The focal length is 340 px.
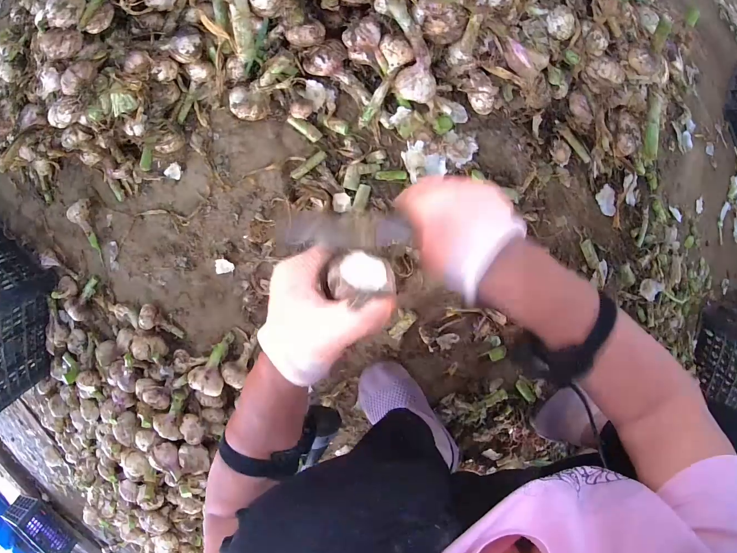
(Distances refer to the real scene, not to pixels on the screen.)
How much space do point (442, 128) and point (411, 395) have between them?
35.8 centimetres

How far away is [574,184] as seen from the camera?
0.41 metres

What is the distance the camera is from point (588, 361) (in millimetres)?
226

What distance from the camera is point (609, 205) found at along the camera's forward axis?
1.346 feet

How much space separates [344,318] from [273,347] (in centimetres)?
6.0

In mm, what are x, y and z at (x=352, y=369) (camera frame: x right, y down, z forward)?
(-23, 138, 489)

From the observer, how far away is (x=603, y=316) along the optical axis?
22.1 cm

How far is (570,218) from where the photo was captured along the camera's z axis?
42.2 cm

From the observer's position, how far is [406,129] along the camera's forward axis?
380 millimetres

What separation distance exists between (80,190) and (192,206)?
25.6 cm

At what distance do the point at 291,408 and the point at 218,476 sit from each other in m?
0.11

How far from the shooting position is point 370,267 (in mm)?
237

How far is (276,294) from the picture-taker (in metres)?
0.24

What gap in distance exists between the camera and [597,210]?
1.377 feet

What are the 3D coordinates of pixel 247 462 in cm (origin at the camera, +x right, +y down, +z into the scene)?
(-10.1, 16.3, 24.8)

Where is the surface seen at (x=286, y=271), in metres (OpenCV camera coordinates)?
(-0.058, -0.004, 0.238)

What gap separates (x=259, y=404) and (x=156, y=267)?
35.5 centimetres

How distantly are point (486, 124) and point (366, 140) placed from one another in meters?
0.16
